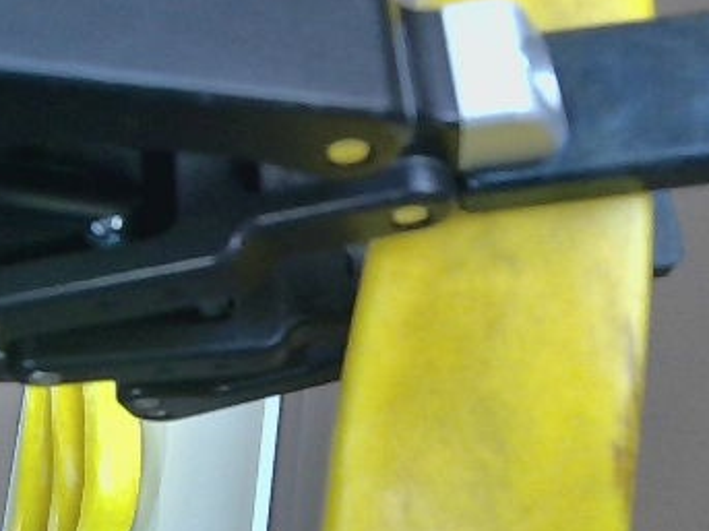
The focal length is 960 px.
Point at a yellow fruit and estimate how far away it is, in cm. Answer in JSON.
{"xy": [112, 432], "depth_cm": 66.8}
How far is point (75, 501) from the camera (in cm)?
68.1
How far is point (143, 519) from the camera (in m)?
0.658
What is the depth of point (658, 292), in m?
0.379
